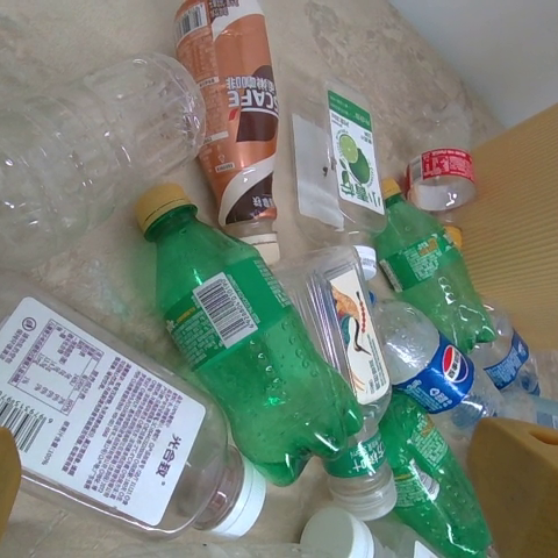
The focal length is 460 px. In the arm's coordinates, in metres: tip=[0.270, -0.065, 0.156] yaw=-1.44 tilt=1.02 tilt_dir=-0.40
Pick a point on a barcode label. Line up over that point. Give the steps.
Barcode label: pixel (217, 297)
Spot straight below the gripper: (66, 444)
Offset right in the image: about 0.055 m
Offset up in the image: about 0.064 m
Image right, in the arm's axes = (cos(yaw), sin(yaw)) = (cos(-1.44), sin(-1.44)) = (0.130, -0.991)
Image up, in the arm's axes = (-sin(yaw), cos(yaw)) = (0.991, 0.130)
Move = offset right * image right + offset up * image up = 0.055 * (0.130, -0.991) + 0.064 * (0.991, 0.130) = (0.071, -0.046) m
Goal = tip + move = (0.270, -0.065) + (0.071, -0.046) = (0.341, -0.111) m
Distance to move = sqrt(0.071^2 + (-0.046)^2) = 0.085 m
Lined up before the move (within 0.02 m)? 0.085 >= 0.02, so no
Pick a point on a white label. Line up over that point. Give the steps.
White label: pixel (101, 429)
Spot straight below the gripper: (66, 444)
Offset right in the image: about 0.013 m
Offset up in the image: about 0.006 m
Image right, in the arm's axes = (cos(yaw), sin(yaw)) = (cos(-1.44), sin(-1.44)) = (0.130, -0.991)
Image up, in the arm's axes = (-sin(yaw), cos(yaw)) = (0.991, 0.130)
Move = offset right * image right + offset up * image up = 0.013 * (0.130, -0.991) + 0.006 * (0.991, 0.130) = (0.008, -0.012) m
Goal = tip + move = (0.270, -0.065) + (0.008, -0.012) = (0.278, -0.077) m
Distance to move = sqrt(0.008^2 + (-0.012)^2) = 0.014 m
Lined up before the move (within 0.02 m)? 0.014 < 0.02, so yes
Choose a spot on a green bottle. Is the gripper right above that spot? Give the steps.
Green bottle: pixel (237, 330)
Spot straight below the gripper: (66, 444)
Offset right in the image: about 0.063 m
Offset up in the image: about 0.049 m
Image right, in the arm's axes = (cos(yaw), sin(yaw)) = (cos(-1.44), sin(-1.44)) = (0.130, -0.991)
Image up, in the arm's axes = (-sin(yaw), cos(yaw)) = (0.991, 0.130)
Move = offset right * image right + offset up * image up = 0.063 * (0.130, -0.991) + 0.049 * (0.991, 0.130) = (0.057, -0.056) m
Goal = tip + move = (0.270, -0.065) + (0.057, -0.056) = (0.327, -0.121) m
Distance to move = sqrt(0.057^2 + (-0.056)^2) = 0.080 m
Lined up (within 0.02 m)? 0.080 >= 0.02, so no
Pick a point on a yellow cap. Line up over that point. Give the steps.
Yellow cap: pixel (167, 197)
Spot straight below the gripper: (66, 444)
Offset right in the image: about 0.039 m
Offset up in the image: about 0.123 m
Image right, in the arm's axes = (cos(yaw), sin(yaw)) = (cos(-1.44), sin(-1.44)) = (0.130, -0.991)
Image up, in the arm's axes = (-sin(yaw), cos(yaw)) = (0.991, 0.130)
Move = offset right * image right + offset up * image up = 0.039 * (0.130, -0.991) + 0.123 * (0.991, 0.130) = (0.127, -0.023) m
Goal = tip + move = (0.270, -0.065) + (0.127, -0.023) = (0.397, -0.088) m
Distance to move = sqrt(0.127^2 + (-0.023)^2) = 0.129 m
Lined up before the move (within 0.02 m)? 0.129 >= 0.02, so no
